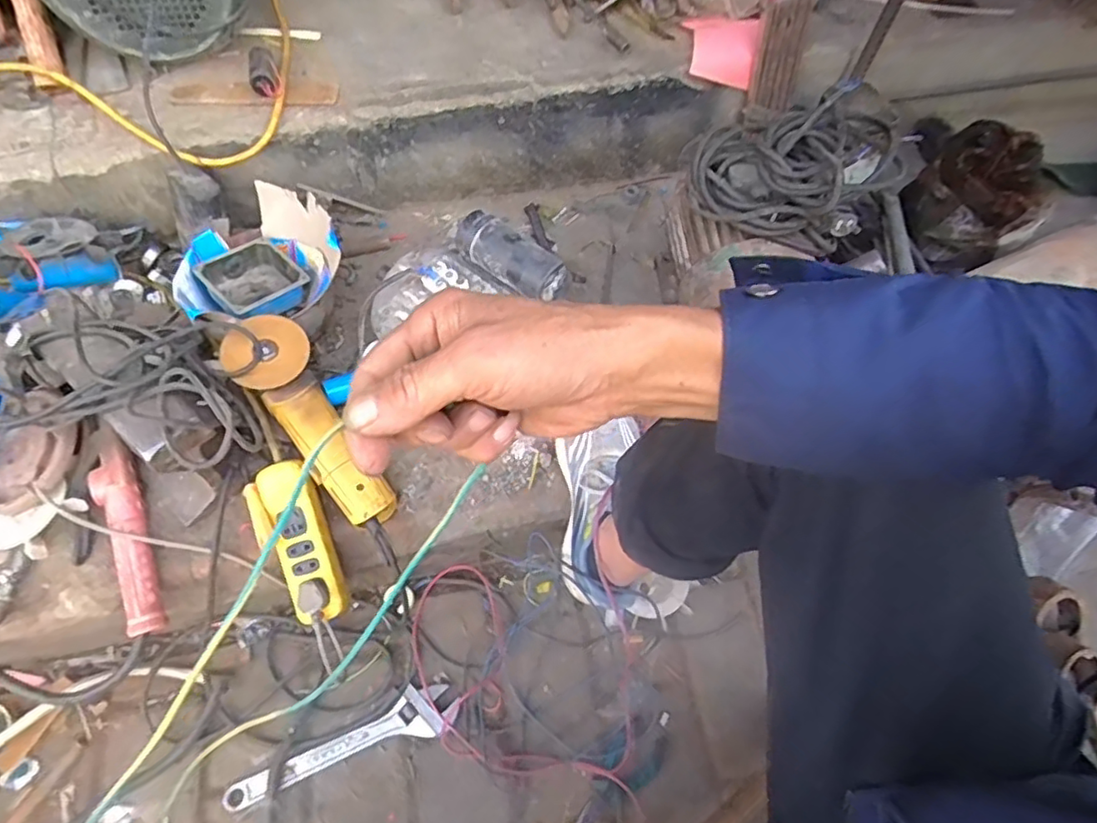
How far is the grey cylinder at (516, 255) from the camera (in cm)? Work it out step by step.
Edges: (456, 224), (562, 289)
Physical size parallel to the image plane ≈ 13.9 cm
Size in the image = √((562 - 456)² + (289 - 224)²) = 124 px
Focal length ≈ 630 px
Depth = focal length · physical size / size in the image = 630 · 13.9 / 124 = 70.6 cm
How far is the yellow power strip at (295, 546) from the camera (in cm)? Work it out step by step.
Edges: (274, 463), (325, 620)
Physical size parallel to the image plane ≈ 19.6 cm
Size in the image = √((325 - 274)² + (620 - 463)²) = 165 px
Depth = focal length · physical size / size in the image = 630 · 19.6 / 165 = 74.8 cm
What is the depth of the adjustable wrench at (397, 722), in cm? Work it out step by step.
Edges: (222, 798), (457, 707)
Physical size parallel to the image plane ≈ 31.7 cm
Size in the image = √((457 - 222)² + (798 - 707)²) = 252 px
Depth = focal length · physical size / size in the image = 630 · 31.7 / 252 = 79.2 cm
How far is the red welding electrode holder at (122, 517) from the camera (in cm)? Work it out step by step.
Edges: (100, 423), (156, 633)
Physical size parallel to the image plane ≈ 25.0 cm
Size in the image = √((156 - 100)² + (633 - 423)²) = 217 px
Depth = focal length · physical size / size in the image = 630 · 25.0 / 217 = 72.6 cm
